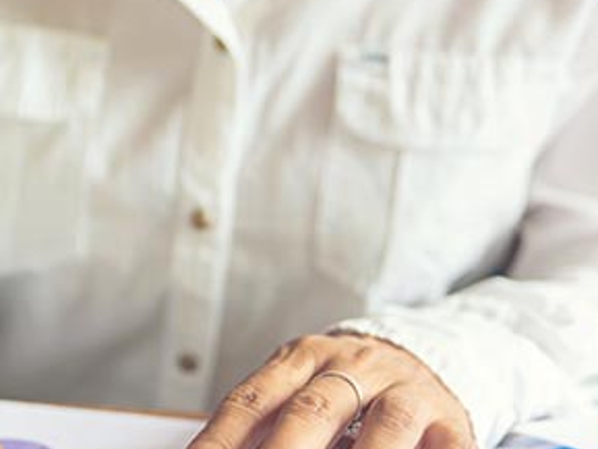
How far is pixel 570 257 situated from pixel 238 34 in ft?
0.88

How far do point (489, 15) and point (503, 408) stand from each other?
34 cm

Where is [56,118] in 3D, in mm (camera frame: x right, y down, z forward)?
(-166, -72, 1100)

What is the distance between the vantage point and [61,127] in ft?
3.61

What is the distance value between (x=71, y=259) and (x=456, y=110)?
28cm

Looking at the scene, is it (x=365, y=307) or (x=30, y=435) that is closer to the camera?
(x=30, y=435)

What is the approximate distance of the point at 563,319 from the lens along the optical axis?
97 cm

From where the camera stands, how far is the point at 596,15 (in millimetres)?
1113

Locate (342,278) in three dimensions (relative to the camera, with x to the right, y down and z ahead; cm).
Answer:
(3, 4, 111)

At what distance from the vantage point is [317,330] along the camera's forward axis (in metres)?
1.12

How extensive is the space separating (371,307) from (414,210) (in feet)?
0.24

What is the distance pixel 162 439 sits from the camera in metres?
0.84

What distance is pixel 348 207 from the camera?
1.11 meters

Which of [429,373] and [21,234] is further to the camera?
[21,234]

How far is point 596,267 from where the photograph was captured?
107cm

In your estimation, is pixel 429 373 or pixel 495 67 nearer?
pixel 429 373

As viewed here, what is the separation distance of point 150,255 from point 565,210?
11.3 inches

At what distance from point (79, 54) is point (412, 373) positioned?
39cm

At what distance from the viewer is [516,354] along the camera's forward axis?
0.89 meters

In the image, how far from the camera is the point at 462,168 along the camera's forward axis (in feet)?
3.65

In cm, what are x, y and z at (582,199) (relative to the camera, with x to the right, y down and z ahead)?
(19, -2, 112)
